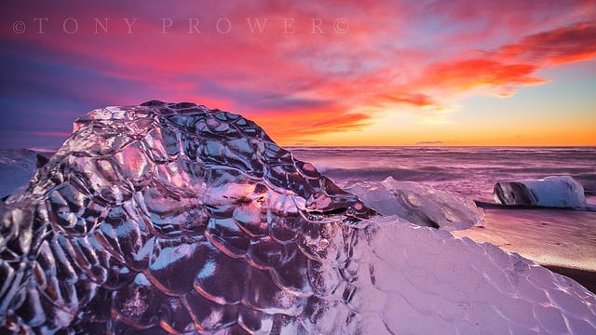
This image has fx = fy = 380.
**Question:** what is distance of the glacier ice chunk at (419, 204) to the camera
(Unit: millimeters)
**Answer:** 2531 millimeters.

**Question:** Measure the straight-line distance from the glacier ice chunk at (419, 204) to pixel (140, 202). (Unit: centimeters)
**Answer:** 192.3 centimeters.

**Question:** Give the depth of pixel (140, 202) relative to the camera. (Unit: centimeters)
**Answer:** 109.2 centimeters.

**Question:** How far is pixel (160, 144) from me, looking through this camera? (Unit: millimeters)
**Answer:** 1152 millimeters.

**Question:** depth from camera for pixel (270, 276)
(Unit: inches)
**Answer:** 43.3 inches.

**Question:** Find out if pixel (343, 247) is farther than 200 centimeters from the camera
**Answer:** No.

